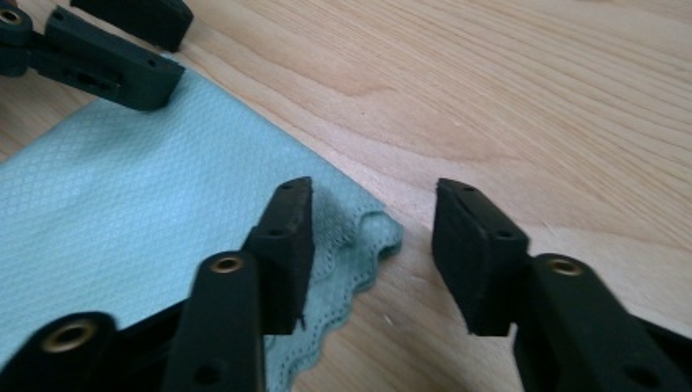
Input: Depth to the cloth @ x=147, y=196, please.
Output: 110 millimetres
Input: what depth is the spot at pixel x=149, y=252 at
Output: 101 millimetres
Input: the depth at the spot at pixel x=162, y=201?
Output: 109 millimetres
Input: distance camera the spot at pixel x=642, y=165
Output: 120 millimetres
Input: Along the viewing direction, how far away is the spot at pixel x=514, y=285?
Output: 70 millimetres
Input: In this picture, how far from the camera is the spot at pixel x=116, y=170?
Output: 115 millimetres
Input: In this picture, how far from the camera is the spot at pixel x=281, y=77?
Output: 150 millimetres
